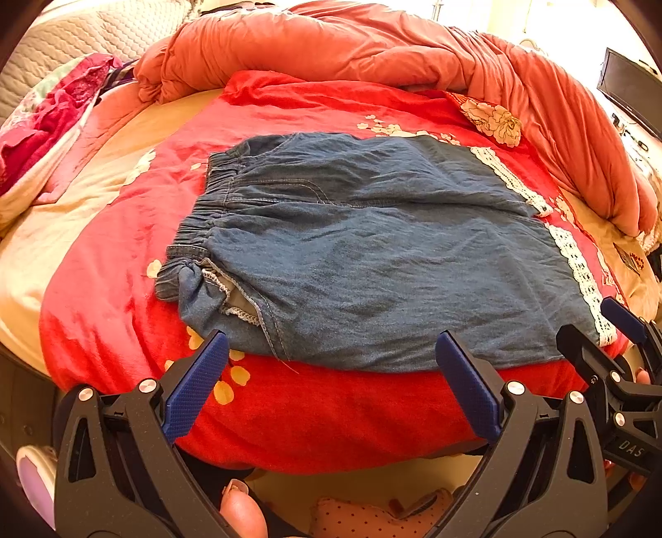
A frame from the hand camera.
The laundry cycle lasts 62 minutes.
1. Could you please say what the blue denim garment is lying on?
A red cloth with a floral pattern
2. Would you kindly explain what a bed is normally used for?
It is normally used for sleeping or resting.
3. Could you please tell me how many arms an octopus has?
Eight arms
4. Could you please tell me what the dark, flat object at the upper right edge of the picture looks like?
A black screen or monitor
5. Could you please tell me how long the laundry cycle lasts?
62 minutes
6. Where along the depth axis is the spot at (125,349), counting from the camera (inches)?
about 5 inches
